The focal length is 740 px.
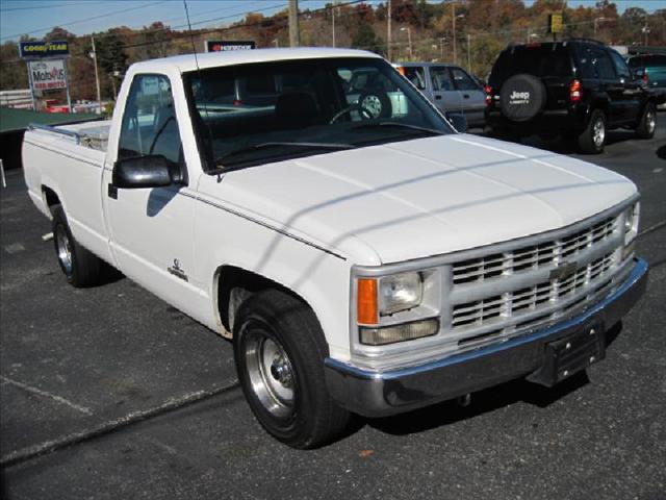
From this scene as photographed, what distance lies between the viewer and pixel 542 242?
3.03 metres

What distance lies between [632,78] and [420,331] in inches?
521

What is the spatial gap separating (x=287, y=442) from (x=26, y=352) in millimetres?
2497

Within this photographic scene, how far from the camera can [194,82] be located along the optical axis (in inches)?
164

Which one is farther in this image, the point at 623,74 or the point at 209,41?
the point at 209,41

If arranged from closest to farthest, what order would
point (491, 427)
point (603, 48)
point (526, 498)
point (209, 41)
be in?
point (526, 498) < point (491, 427) < point (603, 48) < point (209, 41)

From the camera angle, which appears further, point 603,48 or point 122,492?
point 603,48

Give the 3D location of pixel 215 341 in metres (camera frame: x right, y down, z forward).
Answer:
(-0.79, 0.62, 5.02)

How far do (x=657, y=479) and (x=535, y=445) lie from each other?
1.76 feet

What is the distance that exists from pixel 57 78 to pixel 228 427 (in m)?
42.6

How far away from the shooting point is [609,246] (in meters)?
3.52

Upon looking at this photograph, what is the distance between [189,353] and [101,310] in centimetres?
137

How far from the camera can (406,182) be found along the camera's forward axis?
345cm

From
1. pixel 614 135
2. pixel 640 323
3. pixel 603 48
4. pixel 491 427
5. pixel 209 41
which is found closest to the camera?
pixel 491 427

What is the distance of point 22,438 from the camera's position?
152 inches

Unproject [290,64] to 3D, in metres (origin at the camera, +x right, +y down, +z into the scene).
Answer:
(-0.26, -1.13, 4.49)

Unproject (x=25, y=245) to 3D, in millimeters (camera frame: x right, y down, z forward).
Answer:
(-3486, -53, 8406)

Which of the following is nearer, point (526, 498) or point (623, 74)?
point (526, 498)

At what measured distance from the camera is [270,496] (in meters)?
3.18

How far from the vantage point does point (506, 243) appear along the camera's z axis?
2945mm

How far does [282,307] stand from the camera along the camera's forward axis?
3234 millimetres

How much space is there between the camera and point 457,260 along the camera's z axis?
2.86 meters

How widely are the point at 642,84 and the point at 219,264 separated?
13350mm
